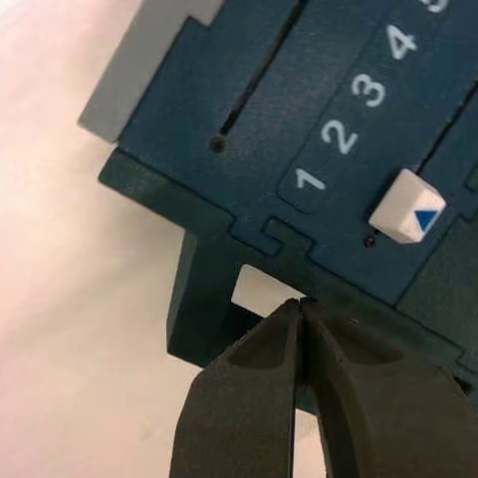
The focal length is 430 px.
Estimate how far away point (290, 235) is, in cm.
12.6
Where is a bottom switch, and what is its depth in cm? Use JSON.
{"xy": [409, 208], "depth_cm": 12.1}
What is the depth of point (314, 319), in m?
0.117
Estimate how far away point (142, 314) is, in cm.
21.2
